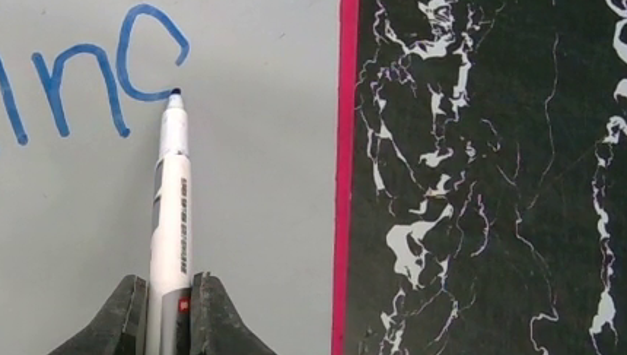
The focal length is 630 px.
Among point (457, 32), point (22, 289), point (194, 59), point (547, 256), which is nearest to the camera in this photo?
point (194, 59)

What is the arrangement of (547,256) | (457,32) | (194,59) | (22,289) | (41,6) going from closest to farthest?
1. (41,6)
2. (194,59)
3. (22,289)
4. (547,256)
5. (457,32)

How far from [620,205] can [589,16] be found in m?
0.135

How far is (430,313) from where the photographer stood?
38.1 centimetres

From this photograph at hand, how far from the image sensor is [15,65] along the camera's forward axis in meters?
0.165

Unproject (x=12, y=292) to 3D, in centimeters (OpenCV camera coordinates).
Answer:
(-10.6, 4.1, 20.7)

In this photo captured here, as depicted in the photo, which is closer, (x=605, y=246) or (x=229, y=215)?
(x=229, y=215)

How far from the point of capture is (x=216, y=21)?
7.19 inches

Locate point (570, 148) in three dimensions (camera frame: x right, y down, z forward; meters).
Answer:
(0.161, -0.018, 0.440)

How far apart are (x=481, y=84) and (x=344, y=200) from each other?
0.753 ft

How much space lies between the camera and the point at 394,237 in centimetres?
39.1

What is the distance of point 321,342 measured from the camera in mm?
290

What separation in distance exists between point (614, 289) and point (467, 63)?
0.167 meters

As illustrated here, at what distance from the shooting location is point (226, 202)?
222mm

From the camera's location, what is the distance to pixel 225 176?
215 millimetres

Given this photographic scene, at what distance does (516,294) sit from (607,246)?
0.229ft

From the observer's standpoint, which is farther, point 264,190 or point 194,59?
point 264,190

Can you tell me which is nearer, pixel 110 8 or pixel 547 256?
pixel 110 8

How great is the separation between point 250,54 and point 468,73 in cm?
27.6

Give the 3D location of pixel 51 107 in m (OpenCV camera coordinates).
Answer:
(-0.076, -0.021, 0.176)

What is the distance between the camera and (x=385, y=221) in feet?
1.291

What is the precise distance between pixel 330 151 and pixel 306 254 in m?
0.048

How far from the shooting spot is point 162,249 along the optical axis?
0.470ft
